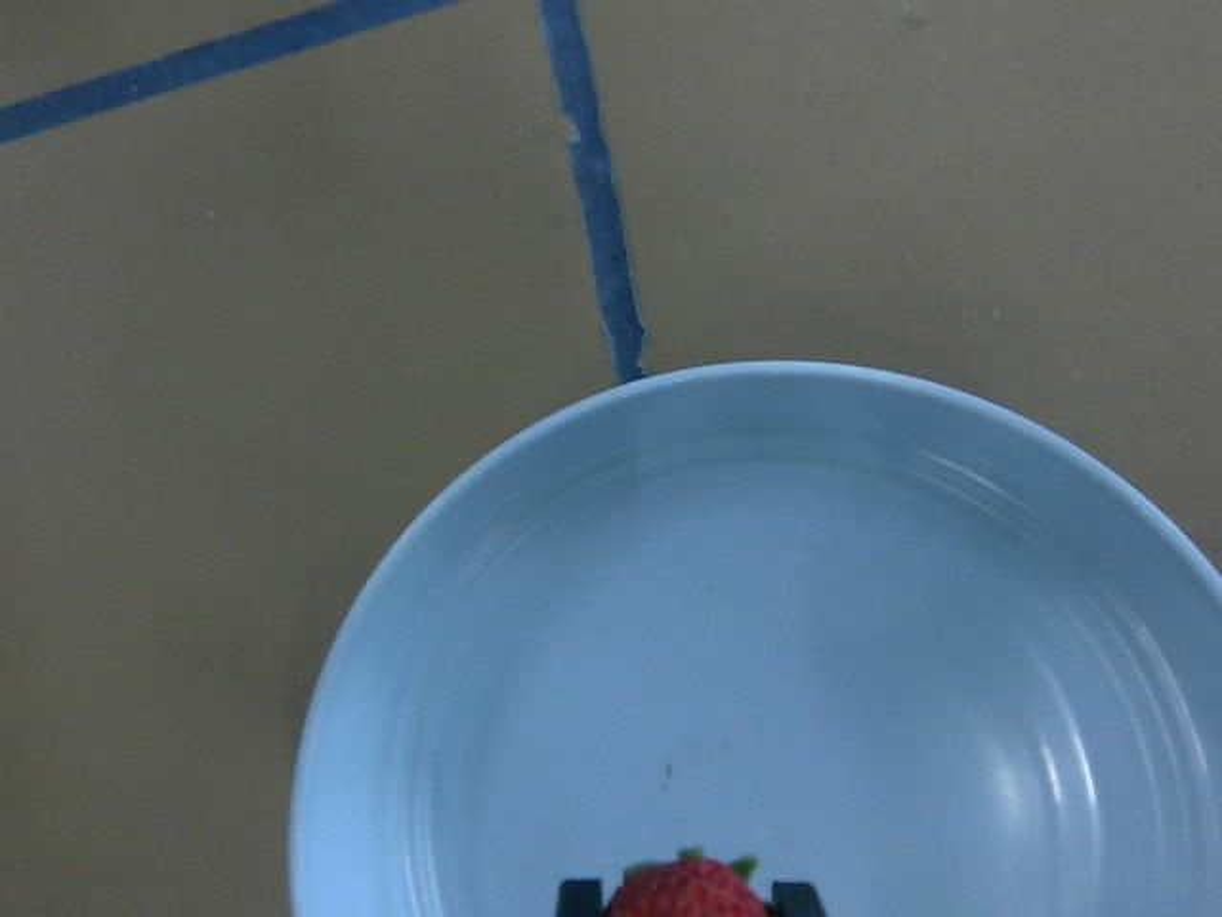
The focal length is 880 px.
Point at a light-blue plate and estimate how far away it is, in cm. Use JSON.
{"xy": [821, 619], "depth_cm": 19.2}
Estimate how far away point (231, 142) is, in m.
0.226
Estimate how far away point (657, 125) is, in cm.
20.8
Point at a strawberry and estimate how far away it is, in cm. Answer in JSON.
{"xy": [694, 887], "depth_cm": 14.0}
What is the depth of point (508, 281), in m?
0.212
